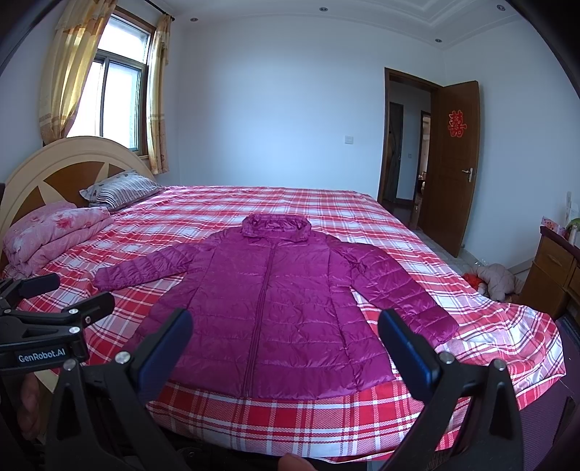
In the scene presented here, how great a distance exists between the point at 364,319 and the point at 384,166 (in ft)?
7.980

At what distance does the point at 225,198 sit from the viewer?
4.005 ft

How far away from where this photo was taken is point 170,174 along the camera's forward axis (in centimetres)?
223.4

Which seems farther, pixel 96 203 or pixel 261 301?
pixel 96 203

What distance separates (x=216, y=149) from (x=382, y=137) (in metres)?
1.906

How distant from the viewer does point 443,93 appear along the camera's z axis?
5.360 feet

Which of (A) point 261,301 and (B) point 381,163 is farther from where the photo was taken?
(B) point 381,163

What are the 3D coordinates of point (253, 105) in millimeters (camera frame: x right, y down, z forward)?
(-327, -1564, 2076)

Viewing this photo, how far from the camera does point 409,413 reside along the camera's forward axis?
0.673 feet

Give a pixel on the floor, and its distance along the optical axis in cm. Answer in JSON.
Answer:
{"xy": [454, 262], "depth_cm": 180.9}

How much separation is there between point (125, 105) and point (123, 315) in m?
2.032

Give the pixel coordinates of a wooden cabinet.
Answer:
[555,265]

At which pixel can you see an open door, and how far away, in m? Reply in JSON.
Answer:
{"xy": [452, 163], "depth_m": 1.811}

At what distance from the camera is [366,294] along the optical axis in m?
0.438

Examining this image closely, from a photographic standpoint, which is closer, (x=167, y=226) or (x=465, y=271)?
(x=167, y=226)

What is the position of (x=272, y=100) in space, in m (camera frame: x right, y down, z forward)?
(-0.118, -1.607, 2.046)

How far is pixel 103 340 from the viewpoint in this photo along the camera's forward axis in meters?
0.287

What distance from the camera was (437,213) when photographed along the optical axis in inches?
87.79

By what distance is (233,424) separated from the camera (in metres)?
0.219

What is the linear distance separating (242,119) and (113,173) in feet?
4.930
